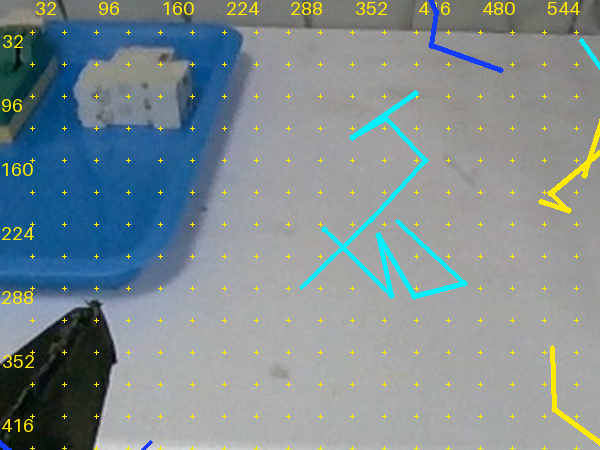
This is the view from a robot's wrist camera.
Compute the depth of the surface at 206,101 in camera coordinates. 638mm
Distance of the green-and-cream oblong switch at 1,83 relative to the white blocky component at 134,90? 103mm
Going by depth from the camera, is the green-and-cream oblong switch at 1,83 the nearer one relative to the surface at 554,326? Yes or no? No
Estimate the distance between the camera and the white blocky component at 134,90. 643mm
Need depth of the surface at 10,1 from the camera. 804mm
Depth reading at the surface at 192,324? 496mm
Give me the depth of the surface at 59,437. 92mm
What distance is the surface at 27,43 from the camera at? 694mm
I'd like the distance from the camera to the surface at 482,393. 448mm
